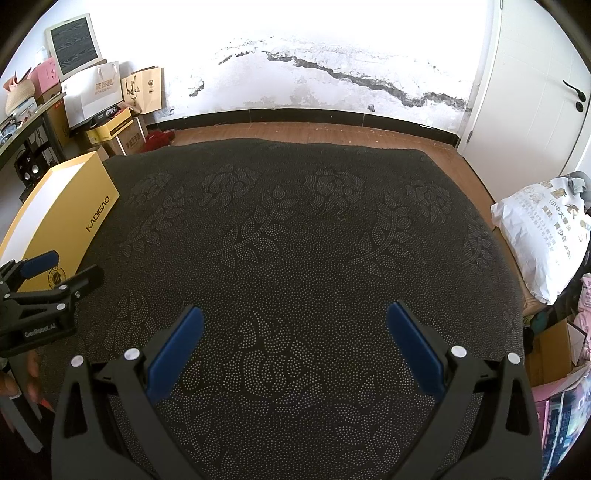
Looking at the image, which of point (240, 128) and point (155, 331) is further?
point (240, 128)

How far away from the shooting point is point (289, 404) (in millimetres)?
162

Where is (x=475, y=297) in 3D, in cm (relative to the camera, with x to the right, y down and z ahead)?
(22.9, 7.1, 21.7)

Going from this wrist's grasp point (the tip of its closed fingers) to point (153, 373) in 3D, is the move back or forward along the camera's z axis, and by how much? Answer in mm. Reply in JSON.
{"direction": "back", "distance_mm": 72}

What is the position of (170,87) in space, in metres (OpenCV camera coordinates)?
(-0.920, -1.124, 1.168)

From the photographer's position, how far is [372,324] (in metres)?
0.208

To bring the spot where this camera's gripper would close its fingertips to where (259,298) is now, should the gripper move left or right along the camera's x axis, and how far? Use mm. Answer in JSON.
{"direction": "left", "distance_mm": 40}

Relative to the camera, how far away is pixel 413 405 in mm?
153

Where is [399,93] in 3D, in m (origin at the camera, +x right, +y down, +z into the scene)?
(0.701, -1.012, 1.186)

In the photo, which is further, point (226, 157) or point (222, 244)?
point (226, 157)

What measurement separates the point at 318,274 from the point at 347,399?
0.441 ft

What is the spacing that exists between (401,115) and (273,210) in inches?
60.61

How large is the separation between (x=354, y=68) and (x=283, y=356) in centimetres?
156.1

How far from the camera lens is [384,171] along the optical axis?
36.0 centimetres

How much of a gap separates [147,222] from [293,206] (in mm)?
223

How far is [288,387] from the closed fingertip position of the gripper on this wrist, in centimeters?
10.4

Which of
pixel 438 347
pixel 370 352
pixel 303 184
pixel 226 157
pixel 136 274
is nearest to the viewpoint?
pixel 438 347

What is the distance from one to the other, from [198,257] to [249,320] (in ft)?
0.334

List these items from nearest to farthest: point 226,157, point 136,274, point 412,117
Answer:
point 136,274 → point 226,157 → point 412,117

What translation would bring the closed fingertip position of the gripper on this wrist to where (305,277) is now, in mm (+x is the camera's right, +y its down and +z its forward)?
(8, 2, 112)

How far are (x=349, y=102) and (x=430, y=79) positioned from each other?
634 mm

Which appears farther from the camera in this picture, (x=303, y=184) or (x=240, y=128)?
(x=240, y=128)

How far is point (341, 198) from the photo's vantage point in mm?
315

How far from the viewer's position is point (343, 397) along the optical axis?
165 mm

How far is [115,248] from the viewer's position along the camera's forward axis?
10.21 inches

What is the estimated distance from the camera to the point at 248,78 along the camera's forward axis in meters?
1.185

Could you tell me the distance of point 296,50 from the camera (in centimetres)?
102.5
